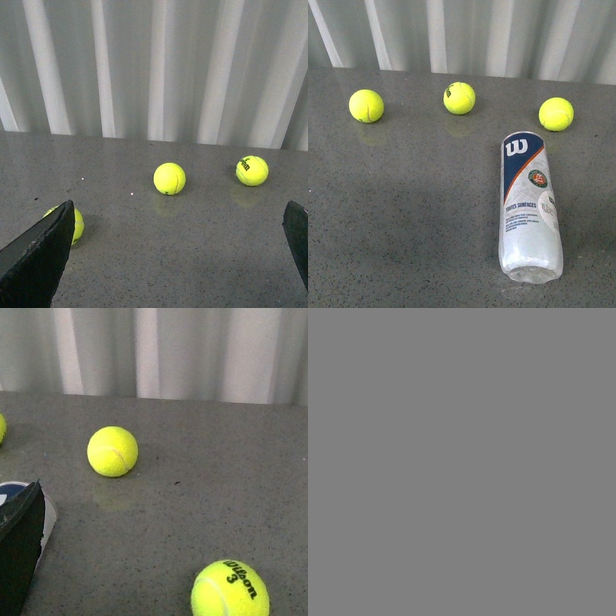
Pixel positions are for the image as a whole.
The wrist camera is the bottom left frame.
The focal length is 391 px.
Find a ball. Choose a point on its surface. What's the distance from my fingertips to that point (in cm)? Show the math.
Where the fingertips would meet: pixel (199, 496), depth ≈ 10.0 cm
Ball: pixel (229, 599), depth ≈ 31.9 cm
Forward = object depth − fingertip depth = 31.9 − 10.0 = 21.9 cm
Right of the fingertips ≈ 4.2 cm
Down from the fingertips ≈ 13.5 cm
Total distance = √(forward² + right² + down²) = √(21.9² + 4.2² + 13.5²) = 26.1 cm
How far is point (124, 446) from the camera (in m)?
0.517
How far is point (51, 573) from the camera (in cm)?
40.2
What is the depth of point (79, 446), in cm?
59.7
